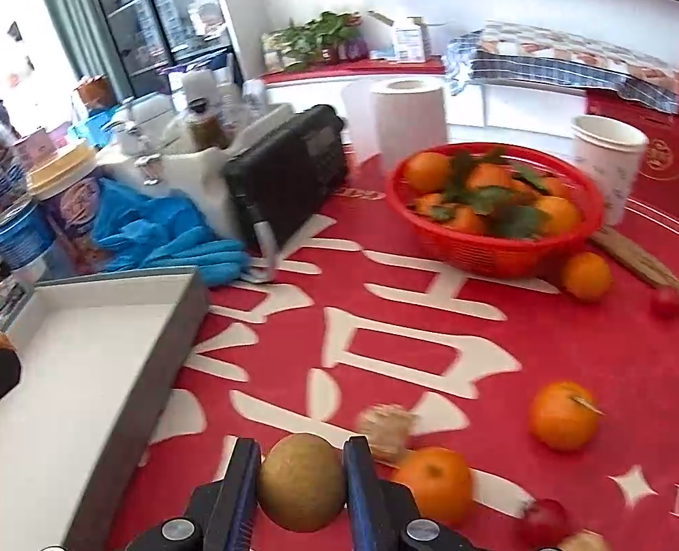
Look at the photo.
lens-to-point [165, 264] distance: 32.3 cm
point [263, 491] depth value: 9.3 cm
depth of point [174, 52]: 193.9 cm
